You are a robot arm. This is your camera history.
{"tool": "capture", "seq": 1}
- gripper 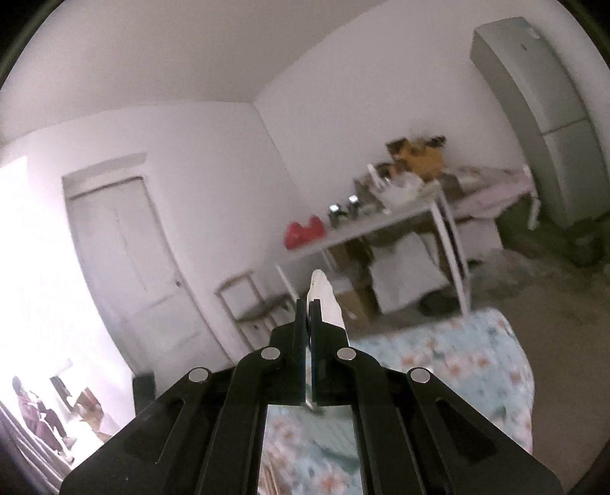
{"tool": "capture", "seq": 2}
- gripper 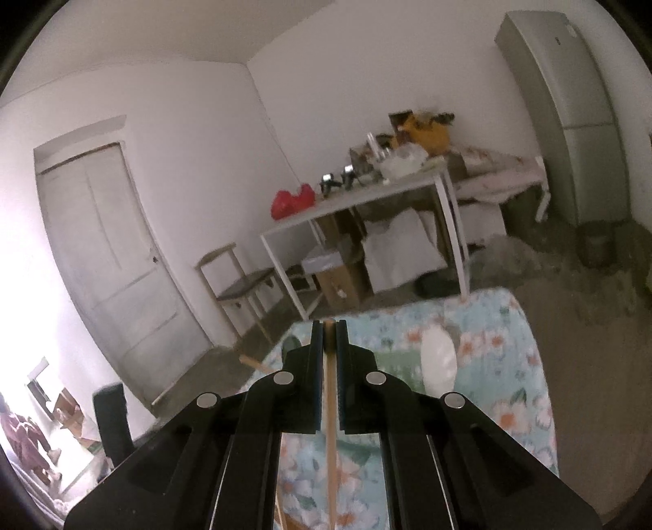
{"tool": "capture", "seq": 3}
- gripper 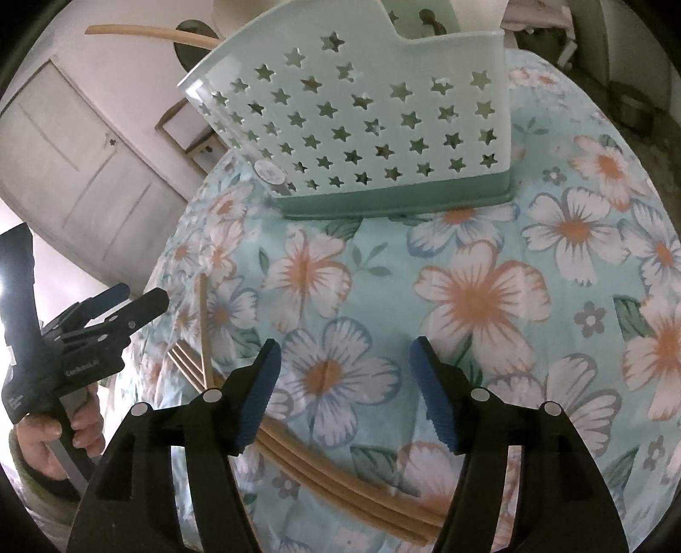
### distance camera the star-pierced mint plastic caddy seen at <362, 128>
The star-pierced mint plastic caddy seen at <362, 128> sits about 0.4 feet away.

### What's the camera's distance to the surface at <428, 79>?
Somewhere near 0.3 feet.

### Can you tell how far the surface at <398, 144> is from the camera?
Close to 0.4 feet.

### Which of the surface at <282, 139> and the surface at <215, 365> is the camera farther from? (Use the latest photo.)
The surface at <215, 365> is the more distant one.

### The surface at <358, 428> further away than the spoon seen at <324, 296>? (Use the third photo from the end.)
No

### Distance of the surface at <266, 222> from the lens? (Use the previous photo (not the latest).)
I'd say 7.5 feet.

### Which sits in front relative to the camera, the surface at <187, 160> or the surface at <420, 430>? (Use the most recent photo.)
the surface at <420, 430>

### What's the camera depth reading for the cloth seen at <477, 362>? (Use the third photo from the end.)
It's 0.9 feet away.

